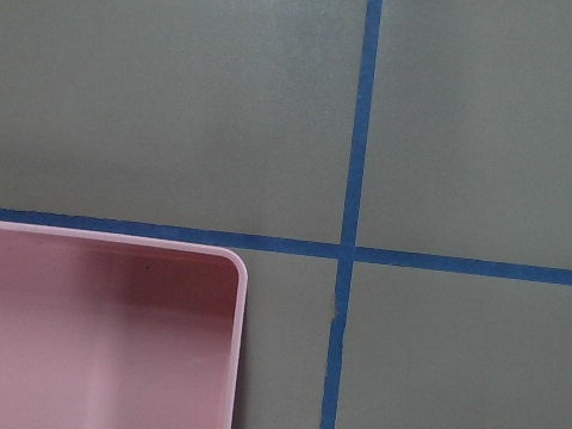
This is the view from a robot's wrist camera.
- Please report the distance between the lens and pixel [129, 18]. (in cm) Answer in JSON.
- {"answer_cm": 39.1}
- Depth reading at pixel [175, 246] in cm? Answer in JSON.
- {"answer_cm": 27.6}
- From the camera, how far is pixel [128, 323] in cm? Answer in JSON.
- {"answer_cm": 37.3}
